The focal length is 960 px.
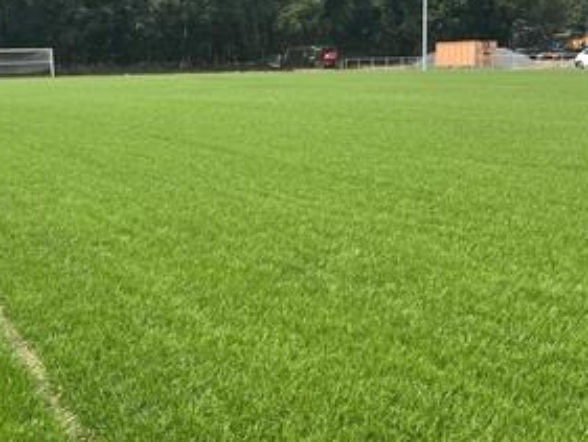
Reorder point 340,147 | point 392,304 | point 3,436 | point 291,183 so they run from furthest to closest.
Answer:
point 340,147
point 291,183
point 392,304
point 3,436

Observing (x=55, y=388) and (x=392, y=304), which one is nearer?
(x=55, y=388)

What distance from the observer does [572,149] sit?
15777 mm

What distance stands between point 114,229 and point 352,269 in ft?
9.25

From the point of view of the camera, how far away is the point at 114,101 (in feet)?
106

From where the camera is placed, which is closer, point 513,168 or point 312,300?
point 312,300

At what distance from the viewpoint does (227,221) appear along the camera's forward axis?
9766mm

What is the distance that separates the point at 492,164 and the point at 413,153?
1.74m

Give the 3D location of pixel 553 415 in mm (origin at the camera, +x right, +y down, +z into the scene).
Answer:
(1254, 943, 4743)

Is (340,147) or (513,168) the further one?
(340,147)

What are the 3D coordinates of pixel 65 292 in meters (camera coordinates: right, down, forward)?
(-1.69, 0.53, 7.02)

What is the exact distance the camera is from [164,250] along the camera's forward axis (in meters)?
8.41

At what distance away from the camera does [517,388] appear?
507 cm

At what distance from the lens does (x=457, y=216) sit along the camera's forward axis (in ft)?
32.5

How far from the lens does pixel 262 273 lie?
7.60 meters

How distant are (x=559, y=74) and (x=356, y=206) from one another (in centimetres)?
5174

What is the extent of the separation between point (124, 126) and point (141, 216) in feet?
38.3

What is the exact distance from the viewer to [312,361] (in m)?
5.49

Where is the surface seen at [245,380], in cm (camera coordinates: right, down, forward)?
(-26, 86, 519)

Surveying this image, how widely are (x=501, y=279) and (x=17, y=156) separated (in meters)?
10.7

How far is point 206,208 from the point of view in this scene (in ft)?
34.4

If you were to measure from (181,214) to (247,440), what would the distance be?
5.88 meters

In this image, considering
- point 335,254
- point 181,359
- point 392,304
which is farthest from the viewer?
point 335,254
